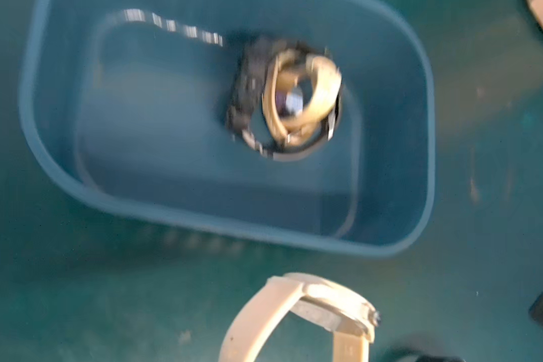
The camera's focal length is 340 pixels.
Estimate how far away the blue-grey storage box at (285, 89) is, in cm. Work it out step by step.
Physical size ≈ 24.1 cm
Opposite edges: (28, 39), (433, 118)
Size in the image = √((433 - 28)² + (118 - 39)²) = 413 px
Distance from the camera = focal length · physical size / size in the image = 340 · 24.1 / 413 = 19.8 cm
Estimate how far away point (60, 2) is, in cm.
17.8
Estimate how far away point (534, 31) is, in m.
0.389
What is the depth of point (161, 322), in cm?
22.2
